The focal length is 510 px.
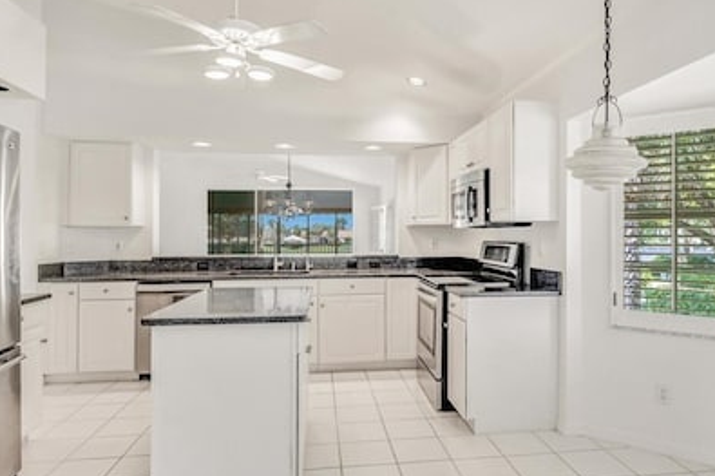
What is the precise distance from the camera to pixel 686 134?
2.78 metres

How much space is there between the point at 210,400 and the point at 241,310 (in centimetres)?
42

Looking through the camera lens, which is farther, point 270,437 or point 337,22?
point 337,22

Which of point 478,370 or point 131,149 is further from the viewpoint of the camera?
point 131,149

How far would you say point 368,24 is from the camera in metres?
3.10

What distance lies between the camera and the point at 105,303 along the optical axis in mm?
4429

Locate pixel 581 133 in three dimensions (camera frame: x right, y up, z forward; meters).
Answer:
(1.43, 0.66, 3.18)

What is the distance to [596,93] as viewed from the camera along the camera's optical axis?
2.84m

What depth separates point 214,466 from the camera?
2.24m

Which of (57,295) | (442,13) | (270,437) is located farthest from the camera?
(57,295)

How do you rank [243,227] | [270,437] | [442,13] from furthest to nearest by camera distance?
[243,227] → [442,13] → [270,437]

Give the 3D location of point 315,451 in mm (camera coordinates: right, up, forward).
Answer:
(-238, -1256, 2934)

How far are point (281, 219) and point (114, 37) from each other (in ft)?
8.32

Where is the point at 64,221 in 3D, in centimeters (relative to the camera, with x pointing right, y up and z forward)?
(-259, 13, 468)

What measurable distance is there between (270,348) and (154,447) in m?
0.65

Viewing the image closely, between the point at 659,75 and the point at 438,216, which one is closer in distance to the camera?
the point at 659,75

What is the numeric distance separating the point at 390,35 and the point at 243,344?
6.97 feet

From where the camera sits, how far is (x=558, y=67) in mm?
3273

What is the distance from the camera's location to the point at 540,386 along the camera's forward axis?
321 cm

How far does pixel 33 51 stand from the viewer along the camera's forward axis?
115 inches

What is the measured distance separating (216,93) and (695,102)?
12.0 ft

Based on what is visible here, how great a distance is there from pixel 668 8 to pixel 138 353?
4.46 m

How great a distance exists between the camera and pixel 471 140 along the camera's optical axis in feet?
13.2
